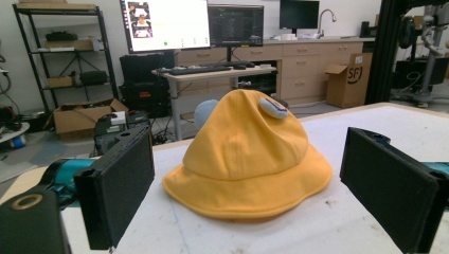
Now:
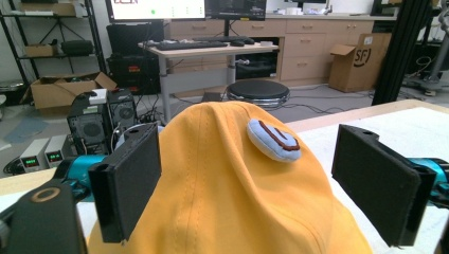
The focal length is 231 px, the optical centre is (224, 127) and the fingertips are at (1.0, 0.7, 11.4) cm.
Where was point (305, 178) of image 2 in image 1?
[291, 128]
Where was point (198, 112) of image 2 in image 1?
[235, 93]
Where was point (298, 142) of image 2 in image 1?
[286, 109]
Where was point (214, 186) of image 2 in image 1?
[245, 127]
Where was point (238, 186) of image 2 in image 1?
[257, 125]
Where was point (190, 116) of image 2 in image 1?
[231, 96]
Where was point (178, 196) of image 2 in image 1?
[228, 132]
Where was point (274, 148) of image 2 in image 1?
[273, 109]
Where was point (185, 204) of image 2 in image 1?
[232, 135]
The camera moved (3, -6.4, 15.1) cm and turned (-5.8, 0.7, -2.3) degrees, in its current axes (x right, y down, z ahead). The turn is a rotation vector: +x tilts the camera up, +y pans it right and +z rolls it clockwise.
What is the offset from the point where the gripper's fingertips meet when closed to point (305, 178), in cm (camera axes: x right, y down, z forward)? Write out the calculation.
In image 1: (291, 128)
Lens distortion: small
With the camera's turn undone = (291, 128) rotated by (5.8, -0.7, 2.3) degrees = (289, 107)
Disparity in y = 107 - 178 = -71 px
Pixels from centre = 107 - 127 = -20 px
Depth = (focal length * move down - pixels from centre * move ahead) / disparity = (231 * (-6.4) - (-20) * 15.1) / (-71) = (-1478.4 - (-302)) / (-71) = -1176.4 / (-71) = 16.6 cm
Right of the camera = (x - centre x) * depth / focal length = (305 - 224) * 16.6 / 231 = 5.8 cm
Down from the camera = (y - centre y) * depth / focal length = (178 - 127) * 16.6 / 231 = 3.7 cm
From the fingertips = (right, down, depth) - fingertips = (5.8, 3.7, 16.6) - (1.0, 0.7, 11.4) = (4.8, 3.0, 5.2) cm
Is that point where the fingertips would close? no
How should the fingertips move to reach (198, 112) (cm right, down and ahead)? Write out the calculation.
In image 1: (235, 93)
Lens distortion: small
With the camera's turn undone = (235, 93) rotated by (5.8, -0.7, 2.3) degrees = (234, 69)
Disparity in y = 69 - 112 = -43 px
Pixels from centre = 69 - 127 = -58 px
Depth = (focal length * move down - pixels from centre * move ahead) / disparity = (231 * (-6.4) - (-58) * 15.1) / (-43) = (-1478.4 - (-875.8)) / (-43) = -602.6 / (-43) = 14.0 cm
Right of the camera = (x - centre x) * depth / focal length = (198 - 224) * 14.0 / 231 = -1.6 cm
Down from the camera = (y - centre y) * depth / focal length = (112 - 127) * 14.0 / 231 = -0.9 cm
From the fingertips = (right, down, depth) - fingertips = (-1.6, -0.9, 14.0) - (1.0, 0.7, 11.4) = (-2.6, -1.6, 2.6) cm
Is that point where the fingertips would close? no
